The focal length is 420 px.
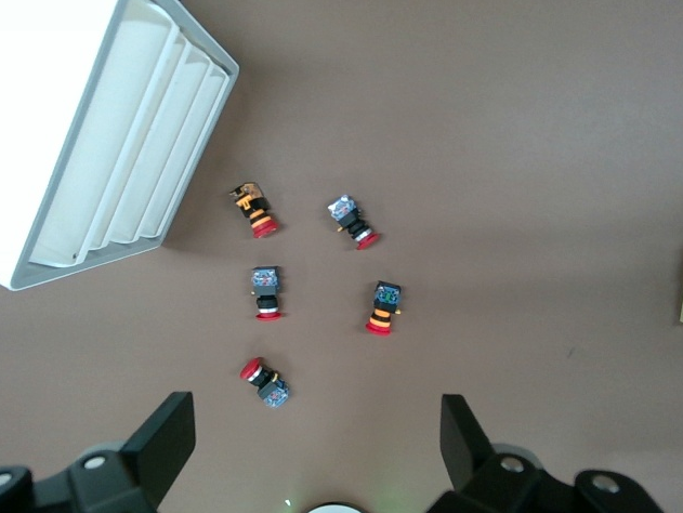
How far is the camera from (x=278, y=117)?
0.597 m

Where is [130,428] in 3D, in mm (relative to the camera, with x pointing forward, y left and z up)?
(683, 347, -282)

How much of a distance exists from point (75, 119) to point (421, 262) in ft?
1.503

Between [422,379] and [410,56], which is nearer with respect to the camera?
[410,56]

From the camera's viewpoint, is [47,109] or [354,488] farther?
[354,488]

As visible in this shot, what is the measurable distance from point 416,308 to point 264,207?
0.892 ft

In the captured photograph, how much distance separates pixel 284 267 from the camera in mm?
633

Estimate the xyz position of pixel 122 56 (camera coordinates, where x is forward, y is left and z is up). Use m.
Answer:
(0.343, 0.179, 0.164)

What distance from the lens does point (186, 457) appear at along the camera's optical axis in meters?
0.143

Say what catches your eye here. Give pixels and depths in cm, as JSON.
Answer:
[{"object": "orange-bodied button", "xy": [254, 208], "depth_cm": 59.1}, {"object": "white ribbed tray", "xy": [123, 136], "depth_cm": 39.3}, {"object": "brown table", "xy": [512, 158], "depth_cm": 59.8}]

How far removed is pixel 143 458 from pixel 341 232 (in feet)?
1.698

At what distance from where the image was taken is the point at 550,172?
60.0cm

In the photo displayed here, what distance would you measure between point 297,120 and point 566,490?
0.568 metres

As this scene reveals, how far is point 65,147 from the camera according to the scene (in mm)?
331

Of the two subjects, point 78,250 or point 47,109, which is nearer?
point 47,109

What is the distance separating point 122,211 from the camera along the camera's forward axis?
0.480m

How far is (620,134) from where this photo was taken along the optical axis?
58.8cm

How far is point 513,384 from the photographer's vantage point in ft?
2.142
